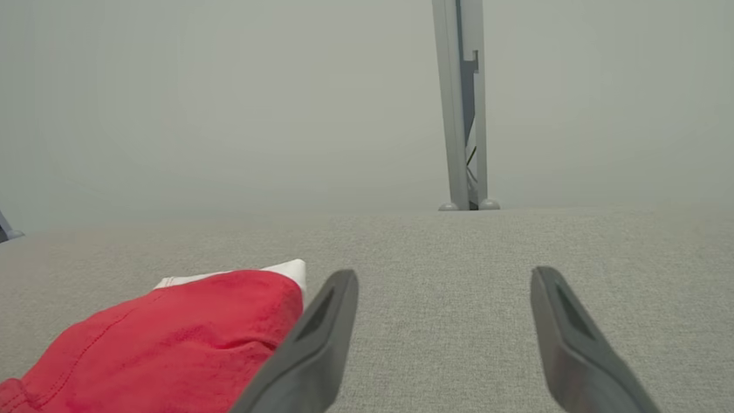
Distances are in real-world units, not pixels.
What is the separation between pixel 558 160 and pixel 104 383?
2.258 feet

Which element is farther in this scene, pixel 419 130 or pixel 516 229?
pixel 419 130

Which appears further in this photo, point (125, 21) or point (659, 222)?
point (125, 21)

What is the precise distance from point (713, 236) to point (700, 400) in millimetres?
221

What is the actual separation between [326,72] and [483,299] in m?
0.534

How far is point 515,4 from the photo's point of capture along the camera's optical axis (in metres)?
0.638

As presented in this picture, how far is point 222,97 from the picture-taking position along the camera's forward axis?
81.1 centimetres

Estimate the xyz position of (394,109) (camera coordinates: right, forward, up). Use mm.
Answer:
(48, 751, 164)

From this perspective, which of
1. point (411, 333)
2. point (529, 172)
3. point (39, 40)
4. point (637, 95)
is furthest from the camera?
point (39, 40)

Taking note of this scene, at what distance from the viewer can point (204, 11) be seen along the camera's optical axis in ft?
2.466

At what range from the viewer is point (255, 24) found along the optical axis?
741mm

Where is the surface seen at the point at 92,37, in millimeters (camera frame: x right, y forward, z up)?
(-454, 813, 278)

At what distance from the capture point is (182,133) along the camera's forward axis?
85.8cm

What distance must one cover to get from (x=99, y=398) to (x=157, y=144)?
69.6 centimetres

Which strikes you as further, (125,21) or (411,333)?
(125,21)

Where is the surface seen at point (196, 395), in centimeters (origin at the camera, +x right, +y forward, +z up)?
(-9.2, 24.2, -10.3)

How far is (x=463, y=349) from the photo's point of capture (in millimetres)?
286

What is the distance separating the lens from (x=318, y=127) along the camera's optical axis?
0.794 meters

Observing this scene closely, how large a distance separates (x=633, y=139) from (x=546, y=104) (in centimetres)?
15.9

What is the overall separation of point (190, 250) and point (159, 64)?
444 mm

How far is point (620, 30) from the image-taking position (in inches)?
24.04

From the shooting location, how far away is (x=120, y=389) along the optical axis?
10.36 inches

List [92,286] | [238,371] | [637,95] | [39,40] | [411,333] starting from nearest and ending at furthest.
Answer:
[238,371] → [411,333] → [92,286] → [637,95] → [39,40]
